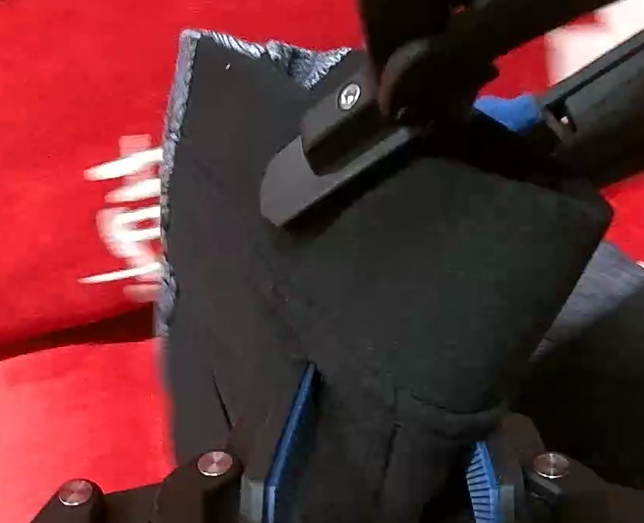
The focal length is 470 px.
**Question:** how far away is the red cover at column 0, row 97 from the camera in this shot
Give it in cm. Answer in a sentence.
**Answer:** The depth of the red cover at column 0, row 97 is 28.7 cm.

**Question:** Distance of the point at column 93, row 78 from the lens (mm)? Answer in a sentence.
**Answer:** Relative to the camera, the point at column 93, row 78 sits at a depth of 289 mm.

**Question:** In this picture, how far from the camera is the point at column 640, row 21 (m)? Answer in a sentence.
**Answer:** Along the camera's viewing axis, the point at column 640, row 21 is 0.278 m out.

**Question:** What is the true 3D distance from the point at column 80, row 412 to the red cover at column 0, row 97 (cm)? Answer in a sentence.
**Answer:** The direct distance between the point at column 80, row 412 and the red cover at column 0, row 97 works out to 26.7 cm.

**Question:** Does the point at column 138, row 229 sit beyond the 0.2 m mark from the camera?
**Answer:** yes

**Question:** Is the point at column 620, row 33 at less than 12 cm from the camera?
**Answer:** no

